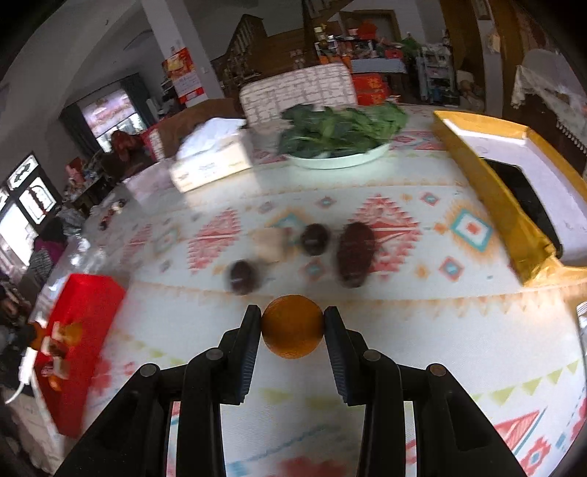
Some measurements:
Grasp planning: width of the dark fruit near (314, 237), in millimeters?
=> 22 mm.
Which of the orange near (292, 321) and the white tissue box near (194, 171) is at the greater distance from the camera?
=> The white tissue box.
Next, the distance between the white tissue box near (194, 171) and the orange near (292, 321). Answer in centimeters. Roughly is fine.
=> 33 cm.
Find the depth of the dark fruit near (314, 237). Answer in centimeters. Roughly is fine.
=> 18 cm.
